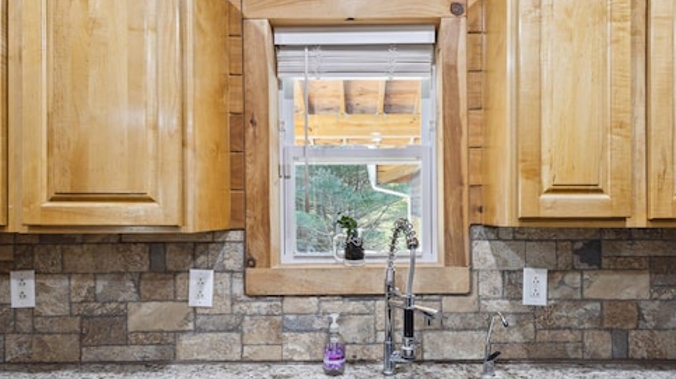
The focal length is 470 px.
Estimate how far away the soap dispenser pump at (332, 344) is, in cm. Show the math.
Edges: (334, 313), (334, 375)
True size ≈ 20.7 cm
Size in the image = 375 − 313 = 62 px
Distance from the camera = focal length × true size / size in the image = 470 × 20.7 / 62 = 156.9 cm
